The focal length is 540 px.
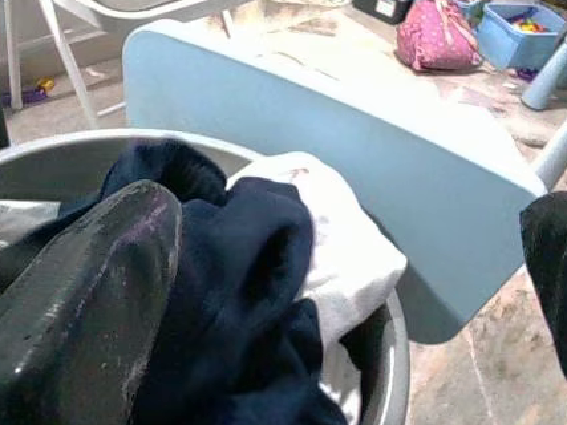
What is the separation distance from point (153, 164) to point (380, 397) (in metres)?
0.190

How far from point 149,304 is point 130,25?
0.979 meters

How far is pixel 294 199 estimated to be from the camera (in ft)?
1.065

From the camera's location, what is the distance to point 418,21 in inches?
70.01

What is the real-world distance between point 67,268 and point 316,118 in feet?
1.244

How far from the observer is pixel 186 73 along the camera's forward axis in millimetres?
471

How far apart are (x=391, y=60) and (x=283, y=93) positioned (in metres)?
1.521

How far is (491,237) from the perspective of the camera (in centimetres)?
41.4

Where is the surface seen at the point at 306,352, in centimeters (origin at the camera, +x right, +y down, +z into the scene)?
(1.2, 7.5, 29.1)

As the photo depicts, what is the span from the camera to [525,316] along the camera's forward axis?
45.65 inches

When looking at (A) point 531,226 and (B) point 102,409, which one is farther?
(A) point 531,226

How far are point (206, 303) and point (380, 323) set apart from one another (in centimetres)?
13.4

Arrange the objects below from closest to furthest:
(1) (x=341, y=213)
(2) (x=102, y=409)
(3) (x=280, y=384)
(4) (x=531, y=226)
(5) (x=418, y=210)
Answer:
(2) (x=102, y=409)
(4) (x=531, y=226)
(3) (x=280, y=384)
(1) (x=341, y=213)
(5) (x=418, y=210)

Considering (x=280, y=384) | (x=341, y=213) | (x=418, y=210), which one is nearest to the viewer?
(x=280, y=384)

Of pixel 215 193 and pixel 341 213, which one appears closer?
pixel 215 193

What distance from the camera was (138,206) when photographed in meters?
0.089

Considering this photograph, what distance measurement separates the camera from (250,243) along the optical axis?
0.282 meters

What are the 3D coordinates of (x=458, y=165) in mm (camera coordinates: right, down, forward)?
(134, -36, 399)

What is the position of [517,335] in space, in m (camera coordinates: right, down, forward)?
(0.496, 0.260, 1.125)

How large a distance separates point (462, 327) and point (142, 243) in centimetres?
43.6

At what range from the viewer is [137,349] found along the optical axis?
87 mm

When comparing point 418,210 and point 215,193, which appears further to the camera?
point 418,210

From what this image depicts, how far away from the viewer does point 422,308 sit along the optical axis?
1.567 ft
